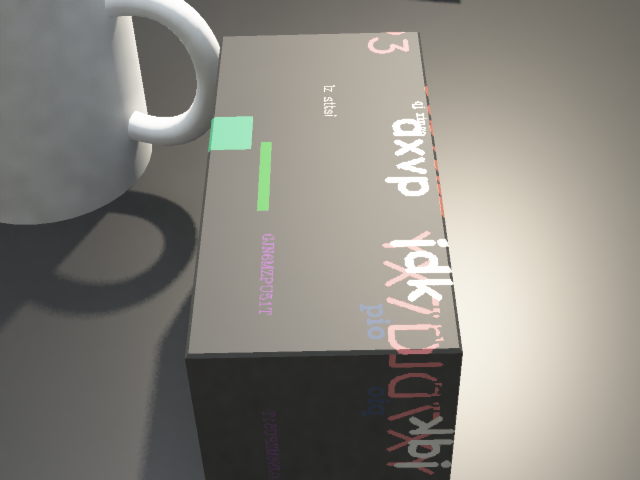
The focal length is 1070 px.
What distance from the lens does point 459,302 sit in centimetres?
34.3

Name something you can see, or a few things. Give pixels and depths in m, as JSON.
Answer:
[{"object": "mug", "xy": [86, 102], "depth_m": 0.352}]

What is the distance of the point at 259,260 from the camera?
0.256 metres

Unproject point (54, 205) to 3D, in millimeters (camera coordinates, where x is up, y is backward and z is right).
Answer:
(12, -371, -92)

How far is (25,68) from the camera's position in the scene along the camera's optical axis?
0.333m

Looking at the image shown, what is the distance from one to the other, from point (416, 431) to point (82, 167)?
169mm

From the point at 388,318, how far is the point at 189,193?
16.1cm

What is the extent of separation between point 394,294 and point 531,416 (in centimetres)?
8.6

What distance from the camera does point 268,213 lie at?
268mm

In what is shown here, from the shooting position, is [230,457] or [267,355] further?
[230,457]

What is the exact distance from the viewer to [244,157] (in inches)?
11.20

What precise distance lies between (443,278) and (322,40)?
0.106m

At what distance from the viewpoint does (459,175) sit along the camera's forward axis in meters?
0.389

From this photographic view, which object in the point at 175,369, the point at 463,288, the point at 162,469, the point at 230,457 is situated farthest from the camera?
the point at 463,288

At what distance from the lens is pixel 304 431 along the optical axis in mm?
253

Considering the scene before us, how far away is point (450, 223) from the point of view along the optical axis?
37.1cm

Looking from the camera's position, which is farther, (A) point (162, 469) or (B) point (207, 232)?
(A) point (162, 469)

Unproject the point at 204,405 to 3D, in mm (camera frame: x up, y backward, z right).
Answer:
(-38, -246, -27)
